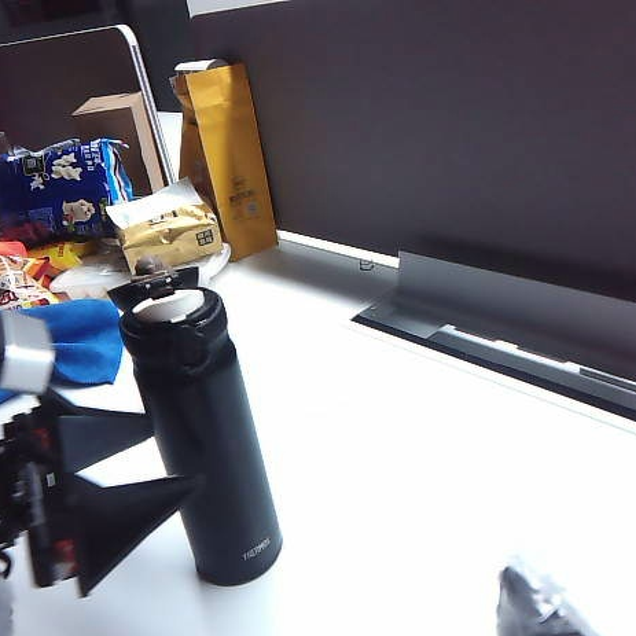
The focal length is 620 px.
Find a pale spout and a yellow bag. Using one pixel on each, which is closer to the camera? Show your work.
Pale spout: pixel (161, 308), depth ~ 35.6 cm
Yellow bag: pixel (225, 151), depth ~ 90.1 cm
Comparison: 35.6 < 90.1
Answer: pale spout
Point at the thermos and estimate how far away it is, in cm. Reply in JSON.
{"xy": [206, 453], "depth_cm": 38.4}
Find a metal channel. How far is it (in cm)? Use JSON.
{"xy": [552, 337], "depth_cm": 64.5}
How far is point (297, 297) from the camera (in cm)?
82.7
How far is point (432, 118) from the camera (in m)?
0.687
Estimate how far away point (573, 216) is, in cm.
61.4
